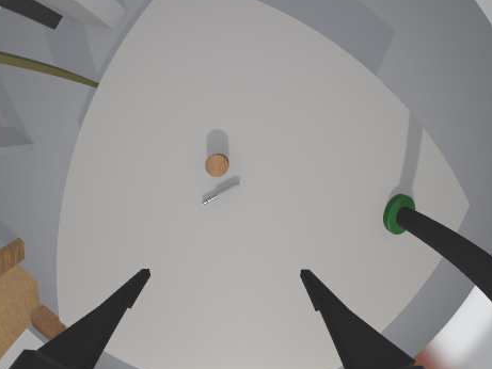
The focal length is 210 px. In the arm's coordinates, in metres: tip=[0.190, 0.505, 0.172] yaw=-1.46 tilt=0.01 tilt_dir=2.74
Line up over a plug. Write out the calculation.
Plug: at (222, 192)
Going straight down, the gripper lands at: (232, 192)
Gap right in the image ≈ -0.017 m
Gap up in the image ≈ 0.003 m
Image right, in the arm's axes = (cos(yaw), sin(yaw)) = (cos(-1.46), sin(-1.46)) = (0.111, -0.994)
Image up, in the arm's axes = (-sin(yaw), cos(yaw)) = (0.994, 0.111)
Move = gap right · image right + gap up · image up = -0.017 · (0.111, -0.994) + 0.003 · (0.994, 0.111) = (0.001, 0.017) m
Target = tip + move = (0.190, 0.505) + (0.001, 0.017) = (0.191, 0.522) m
Distance to move = √(0.001² + 0.017²) = 0.017 m
Lined up before the move (within 0.02 m)? 0.017 < 0.02, so yes
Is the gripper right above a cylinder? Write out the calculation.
Cylinder: at (217, 164)
Going straight down, the gripper lands at: (232, 192)
Gap right in the image ≈ -0.023 m
Gap up in the image ≈ 0.051 m
Image right, in the arm's axes = (cos(yaw), sin(yaw)) = (cos(-1.46), sin(-1.46)) = (0.111, -0.994)
Image up, in the arm's axes = (-sin(yaw), cos(yaw)) = (0.994, 0.111)
Move = gap right · image right + gap up · image up = -0.023 · (0.111, -0.994) + 0.051 · (0.994, 0.111) = (0.048, 0.029) m
Target = tip + move = (0.190, 0.505) + (0.048, 0.029) = (0.238, 0.534) m
Distance to move = √(0.048² + 0.029²) = 0.056 m
Lined up (within 0.02 m)? 0.056 ≥ 0.02, so no
